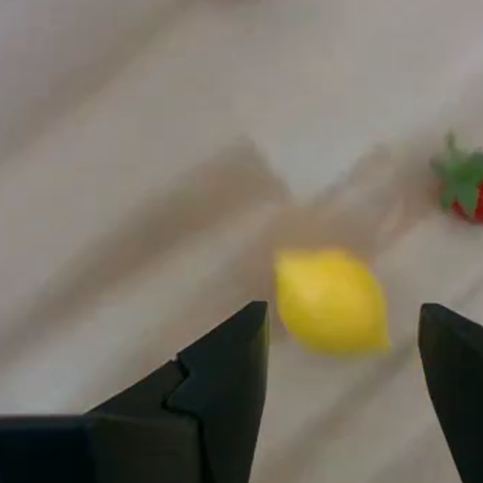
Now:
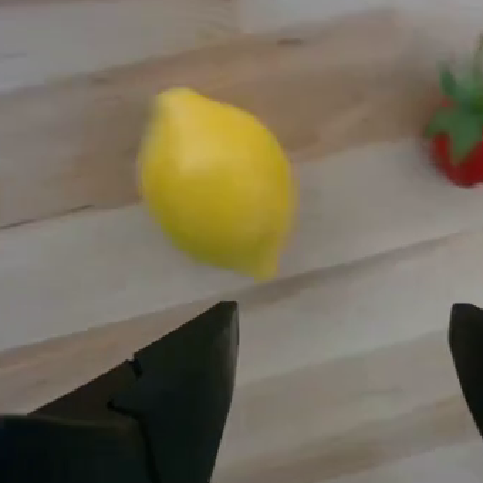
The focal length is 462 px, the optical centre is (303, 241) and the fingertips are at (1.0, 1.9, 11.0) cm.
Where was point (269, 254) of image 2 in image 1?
[381, 334]
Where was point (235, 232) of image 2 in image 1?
[356, 330]
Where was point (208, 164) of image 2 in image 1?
[321, 295]
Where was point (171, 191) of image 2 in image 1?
[306, 321]
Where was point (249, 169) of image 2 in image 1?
[348, 288]
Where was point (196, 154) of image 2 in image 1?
[312, 293]
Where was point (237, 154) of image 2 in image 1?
[338, 281]
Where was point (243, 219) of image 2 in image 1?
[357, 321]
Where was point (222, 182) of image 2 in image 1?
[335, 302]
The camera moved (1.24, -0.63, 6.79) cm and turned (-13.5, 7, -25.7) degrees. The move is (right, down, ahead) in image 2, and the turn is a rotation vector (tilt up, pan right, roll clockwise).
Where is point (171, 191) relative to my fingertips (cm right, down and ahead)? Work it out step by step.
Same point in image 1: (306, 321)
Lens distortion: small
Corrected for the turn = (306, 321) rotated by (13.5, -7, 25.7) degrees = (240, 196)
Disparity in x = 240 - 171 = 69 px
Pixels from centre = 240 - 303 = -63 px
Depth = (focal length * move right - pixels from centre * move ahead) / disparity = (462 * 1.24 - (-63) * 6.79) / 69 = (572.88 - (-427.77)) / 69 = 1000.65 / 69 = 14.5 cm
Right of the camera = (x - centre x) * depth / focal length = (171 - 303) * 14.5 / 462 = -4.1 cm
Down from the camera = (y - centre y) * depth / focal length = (191 - 241) * 14.5 / 462 = -1.6 cm
From the fingertips = (right, down, depth) - fingertips = (-4.1, -1.6, 14.5) - (1.0, 1.9, 11.0) = (-5.1, -3.5, 3.5) cm
Would the fingertips close on that exact spot? no
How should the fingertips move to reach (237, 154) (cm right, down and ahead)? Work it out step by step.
Same point in image 1: (338, 281)
Lens distortion: small
Corrected for the turn = (338, 281) rotated by (13.5, -7, 25.7) degrees = (286, 174)
Disparity in x = 286 - 237 = 49 px
Pixels from centre = 286 - 303 = -17 px
Depth = (focal length * move right - pixels from centre * move ahead) / disparity = (462 * 1.24 - (-17) * 6.79) / 49 = (572.88 - (-115.43)) / 49 = 688.31 / 49 = 14.0 cm
Right of the camera = (x - centre x) * depth / focal length = (237 - 303) * 14.0 / 462 = -2.0 cm
Down from the camera = (y - centre y) * depth / focal length = (154 - 241) * 14.0 / 462 = -2.6 cm
From the fingertips = (right, down, depth) - fingertips = (-2.0, -2.6, 14.0) - (1.0, 1.9, 11.0) = (-3.0, -4.5, 3.0) cm
Would the fingertips close on that exact spot? no
